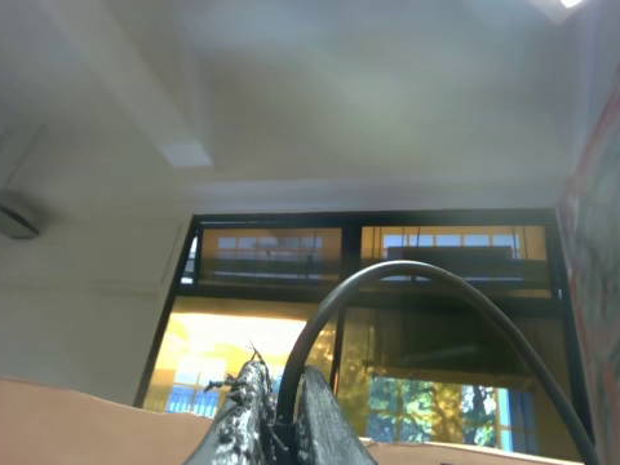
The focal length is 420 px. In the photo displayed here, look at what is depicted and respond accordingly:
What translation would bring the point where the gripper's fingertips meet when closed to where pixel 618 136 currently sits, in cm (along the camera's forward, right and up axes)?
(169.3, 129.2, 43.7)

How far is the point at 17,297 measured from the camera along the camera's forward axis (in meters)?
3.473

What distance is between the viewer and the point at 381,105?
2.379 metres

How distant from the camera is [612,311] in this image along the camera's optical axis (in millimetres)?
1766

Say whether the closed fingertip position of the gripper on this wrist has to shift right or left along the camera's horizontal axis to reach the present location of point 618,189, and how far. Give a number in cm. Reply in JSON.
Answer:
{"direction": "right", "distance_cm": 127.3}

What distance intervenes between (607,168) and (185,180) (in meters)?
2.643

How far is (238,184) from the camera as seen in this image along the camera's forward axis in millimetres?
3121

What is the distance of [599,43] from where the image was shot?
1889 mm

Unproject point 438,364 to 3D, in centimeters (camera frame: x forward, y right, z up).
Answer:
(248.3, 75.0, -77.5)

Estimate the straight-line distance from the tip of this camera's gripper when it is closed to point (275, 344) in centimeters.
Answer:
281.0

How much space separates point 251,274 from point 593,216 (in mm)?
2131

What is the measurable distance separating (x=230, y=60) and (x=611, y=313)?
7.306ft

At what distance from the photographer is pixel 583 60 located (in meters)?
1.975

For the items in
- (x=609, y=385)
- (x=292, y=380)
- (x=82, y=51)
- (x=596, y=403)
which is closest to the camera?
(x=292, y=380)

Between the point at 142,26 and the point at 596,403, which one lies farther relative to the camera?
the point at 142,26

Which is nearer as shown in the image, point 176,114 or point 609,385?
point 609,385

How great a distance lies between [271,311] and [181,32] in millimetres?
1838

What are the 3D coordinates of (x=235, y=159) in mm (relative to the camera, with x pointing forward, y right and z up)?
(2945, -527, 516)

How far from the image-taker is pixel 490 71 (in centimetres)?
210.6

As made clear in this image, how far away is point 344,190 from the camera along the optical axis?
2932 millimetres

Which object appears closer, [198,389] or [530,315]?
[530,315]

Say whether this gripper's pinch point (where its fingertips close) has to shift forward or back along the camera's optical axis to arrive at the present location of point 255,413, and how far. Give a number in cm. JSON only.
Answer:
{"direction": "back", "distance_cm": 2.7}

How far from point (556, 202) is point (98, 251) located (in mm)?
3455

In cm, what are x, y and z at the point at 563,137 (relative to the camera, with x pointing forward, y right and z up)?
(228.1, 135.8, 50.9)

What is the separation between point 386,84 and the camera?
7.462ft

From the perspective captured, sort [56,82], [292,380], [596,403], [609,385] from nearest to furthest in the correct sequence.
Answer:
[292,380] < [609,385] < [596,403] < [56,82]

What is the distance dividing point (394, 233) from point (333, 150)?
727 millimetres
